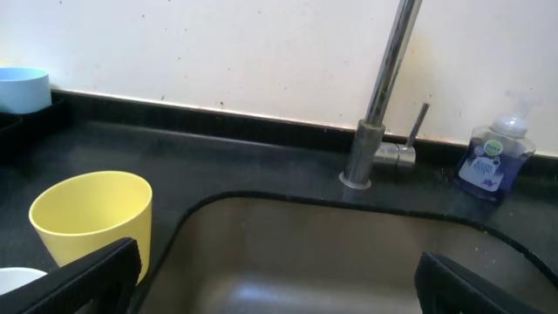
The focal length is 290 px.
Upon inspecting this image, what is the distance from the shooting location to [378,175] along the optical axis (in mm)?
399

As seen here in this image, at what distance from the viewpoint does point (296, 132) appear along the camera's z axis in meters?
0.44

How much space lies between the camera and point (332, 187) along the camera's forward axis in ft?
1.20

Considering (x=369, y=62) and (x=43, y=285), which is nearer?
(x=43, y=285)

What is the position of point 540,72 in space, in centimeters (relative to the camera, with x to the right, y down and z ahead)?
(37.0, -12.4, 39.9)

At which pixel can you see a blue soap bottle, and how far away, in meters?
(493, 161), 0.367 meters

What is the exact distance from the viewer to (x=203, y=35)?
1.306 feet

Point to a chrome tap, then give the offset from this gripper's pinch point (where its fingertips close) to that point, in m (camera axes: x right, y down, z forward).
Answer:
(375, 113), offset (0.116, -0.086, 0.246)

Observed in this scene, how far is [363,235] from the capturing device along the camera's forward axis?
31.1 cm

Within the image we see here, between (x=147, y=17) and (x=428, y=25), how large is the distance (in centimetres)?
38.2

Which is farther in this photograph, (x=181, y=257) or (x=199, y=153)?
(x=199, y=153)

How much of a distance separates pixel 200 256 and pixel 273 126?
229 mm

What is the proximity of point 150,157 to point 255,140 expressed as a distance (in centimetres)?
15.3

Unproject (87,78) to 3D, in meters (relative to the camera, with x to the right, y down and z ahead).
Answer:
(-0.294, -0.125, 0.433)

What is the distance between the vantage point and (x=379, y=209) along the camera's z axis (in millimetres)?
336

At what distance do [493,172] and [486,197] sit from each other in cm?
3.7

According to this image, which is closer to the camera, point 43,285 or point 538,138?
point 43,285

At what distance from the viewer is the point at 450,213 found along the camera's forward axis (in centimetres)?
34.6

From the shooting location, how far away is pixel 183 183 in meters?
0.35
